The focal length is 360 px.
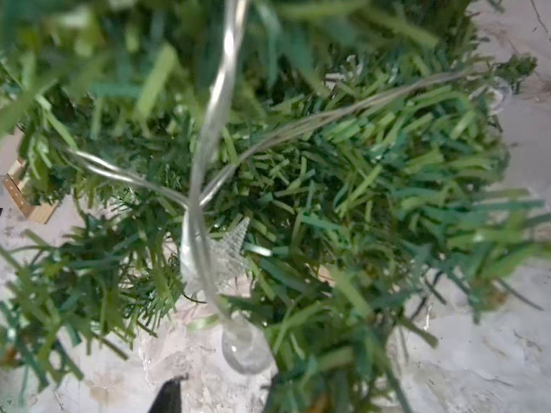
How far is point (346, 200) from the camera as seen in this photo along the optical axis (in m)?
0.102

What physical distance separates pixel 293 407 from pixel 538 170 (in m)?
0.297

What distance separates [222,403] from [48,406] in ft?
0.752

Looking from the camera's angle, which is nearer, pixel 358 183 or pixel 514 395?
pixel 358 183

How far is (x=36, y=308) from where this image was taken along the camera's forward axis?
76 millimetres

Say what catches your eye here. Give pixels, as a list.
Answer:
- pale string light (221, 73)
- clear bulb (245, 346)

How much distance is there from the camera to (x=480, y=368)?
0.872 ft

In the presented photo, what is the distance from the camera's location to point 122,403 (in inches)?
13.80

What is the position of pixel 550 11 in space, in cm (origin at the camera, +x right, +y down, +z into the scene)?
(22.7, -15.3, 33.0)

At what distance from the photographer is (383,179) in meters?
0.098

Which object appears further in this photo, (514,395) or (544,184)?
(544,184)

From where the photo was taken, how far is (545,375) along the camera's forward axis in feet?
0.835

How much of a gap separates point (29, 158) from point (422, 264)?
0.338 feet

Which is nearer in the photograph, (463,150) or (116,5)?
(116,5)

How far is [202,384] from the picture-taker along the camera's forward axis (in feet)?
1.076

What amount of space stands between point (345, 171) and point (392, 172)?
0.012 meters

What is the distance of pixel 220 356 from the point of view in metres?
0.331

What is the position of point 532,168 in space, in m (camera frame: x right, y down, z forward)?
(0.189, -0.027, 0.296)
